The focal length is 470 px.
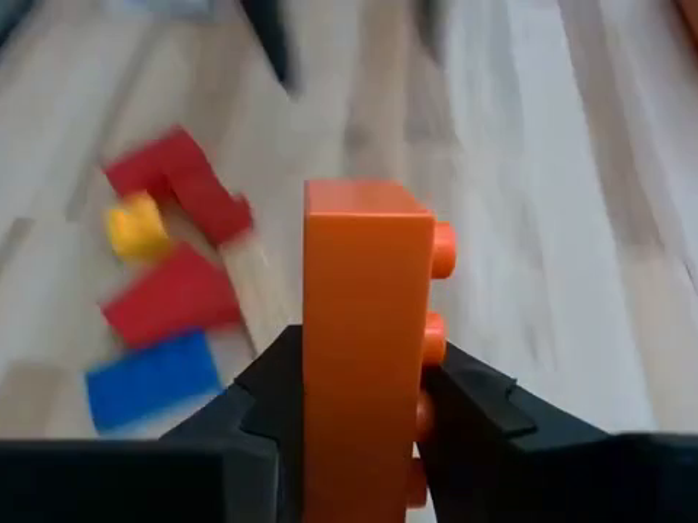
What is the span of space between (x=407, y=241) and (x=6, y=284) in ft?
1.033

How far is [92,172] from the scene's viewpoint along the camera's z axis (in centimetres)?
33.4

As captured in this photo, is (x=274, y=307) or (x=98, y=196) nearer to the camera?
(x=274, y=307)

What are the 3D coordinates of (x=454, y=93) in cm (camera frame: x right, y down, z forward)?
(8.1, -13.0, 37.5)

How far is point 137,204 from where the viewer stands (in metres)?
0.292

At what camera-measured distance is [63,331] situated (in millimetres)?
269

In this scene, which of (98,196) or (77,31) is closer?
(98,196)

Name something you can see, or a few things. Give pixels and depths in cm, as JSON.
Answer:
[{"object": "orange block", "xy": [364, 349], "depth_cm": 7.2}]

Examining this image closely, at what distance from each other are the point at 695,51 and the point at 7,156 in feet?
1.797

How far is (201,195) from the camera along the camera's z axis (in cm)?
30.3

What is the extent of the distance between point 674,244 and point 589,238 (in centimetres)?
5.0

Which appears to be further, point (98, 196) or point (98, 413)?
point (98, 196)

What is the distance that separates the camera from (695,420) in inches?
9.69

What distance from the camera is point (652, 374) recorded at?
258 millimetres

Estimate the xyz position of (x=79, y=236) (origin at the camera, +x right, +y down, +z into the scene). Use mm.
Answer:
(-181, -17, 305)

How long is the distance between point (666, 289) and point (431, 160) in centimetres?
16.2

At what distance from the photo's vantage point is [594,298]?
0.925ft

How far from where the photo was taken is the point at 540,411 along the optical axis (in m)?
0.068
